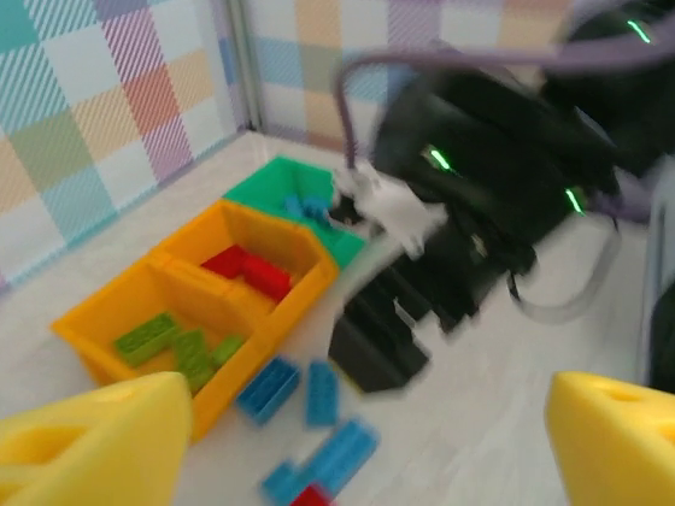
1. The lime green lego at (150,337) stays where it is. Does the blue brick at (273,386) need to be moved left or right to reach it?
left
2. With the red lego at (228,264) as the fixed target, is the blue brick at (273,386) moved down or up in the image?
up
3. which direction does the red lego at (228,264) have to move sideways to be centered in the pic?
right
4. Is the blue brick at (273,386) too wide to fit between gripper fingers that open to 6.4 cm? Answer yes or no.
no
